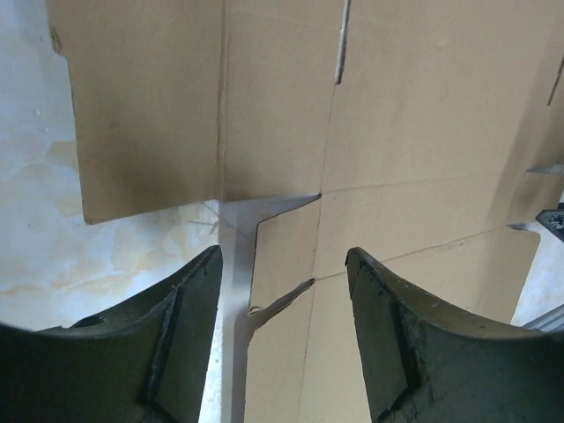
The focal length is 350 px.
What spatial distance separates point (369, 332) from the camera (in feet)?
0.37

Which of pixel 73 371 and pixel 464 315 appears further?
pixel 464 315

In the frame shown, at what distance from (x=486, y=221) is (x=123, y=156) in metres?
0.33

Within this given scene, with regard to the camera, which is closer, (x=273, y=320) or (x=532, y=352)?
(x=532, y=352)

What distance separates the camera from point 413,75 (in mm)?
212

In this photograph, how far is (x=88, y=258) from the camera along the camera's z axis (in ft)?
0.48

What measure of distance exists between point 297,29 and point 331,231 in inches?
4.60

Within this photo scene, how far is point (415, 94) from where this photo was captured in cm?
21.9

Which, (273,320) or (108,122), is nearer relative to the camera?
(108,122)

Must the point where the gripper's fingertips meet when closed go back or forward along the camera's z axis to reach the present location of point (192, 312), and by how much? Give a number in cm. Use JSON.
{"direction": "back", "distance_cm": 4.5}

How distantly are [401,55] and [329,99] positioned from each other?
58 mm

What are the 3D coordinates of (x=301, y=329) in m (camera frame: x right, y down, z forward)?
(0.011, 0.081, 0.237)

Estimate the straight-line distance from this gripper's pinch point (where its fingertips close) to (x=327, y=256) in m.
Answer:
0.08

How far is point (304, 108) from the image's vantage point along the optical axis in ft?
0.58

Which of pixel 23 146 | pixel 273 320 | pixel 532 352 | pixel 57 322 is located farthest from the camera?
pixel 273 320

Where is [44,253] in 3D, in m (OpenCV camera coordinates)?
(-0.097, 0.017, 0.136)

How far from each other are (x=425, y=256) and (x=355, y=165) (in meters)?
0.13

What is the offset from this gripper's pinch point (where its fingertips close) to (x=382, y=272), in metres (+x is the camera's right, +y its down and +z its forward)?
(0.031, 0.001, -0.035)

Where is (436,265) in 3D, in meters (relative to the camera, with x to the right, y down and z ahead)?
(0.136, 0.048, 0.310)

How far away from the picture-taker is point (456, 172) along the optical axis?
0.28 metres

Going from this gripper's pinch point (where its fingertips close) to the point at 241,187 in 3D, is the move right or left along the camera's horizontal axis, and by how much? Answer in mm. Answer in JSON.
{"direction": "left", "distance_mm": 23}

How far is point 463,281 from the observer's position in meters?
0.35

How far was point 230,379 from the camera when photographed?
217 millimetres

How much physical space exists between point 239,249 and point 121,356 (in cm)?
12.6

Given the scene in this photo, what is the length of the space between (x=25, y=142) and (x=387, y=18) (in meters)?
0.18

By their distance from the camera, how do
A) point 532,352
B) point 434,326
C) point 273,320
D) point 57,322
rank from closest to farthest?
point 532,352 → point 434,326 → point 57,322 → point 273,320

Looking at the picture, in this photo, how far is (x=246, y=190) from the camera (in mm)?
176
